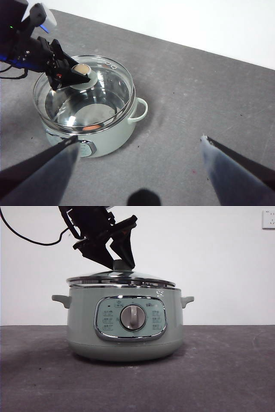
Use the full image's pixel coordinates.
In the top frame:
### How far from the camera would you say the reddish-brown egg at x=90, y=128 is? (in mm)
410 mm

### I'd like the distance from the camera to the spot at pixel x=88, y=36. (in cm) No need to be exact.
86 cm

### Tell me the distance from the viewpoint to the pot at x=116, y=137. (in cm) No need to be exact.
46 cm

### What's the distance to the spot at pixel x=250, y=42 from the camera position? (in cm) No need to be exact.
74 cm

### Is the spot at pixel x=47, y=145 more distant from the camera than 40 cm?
Yes

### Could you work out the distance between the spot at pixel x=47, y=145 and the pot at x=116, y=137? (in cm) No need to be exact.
21 cm

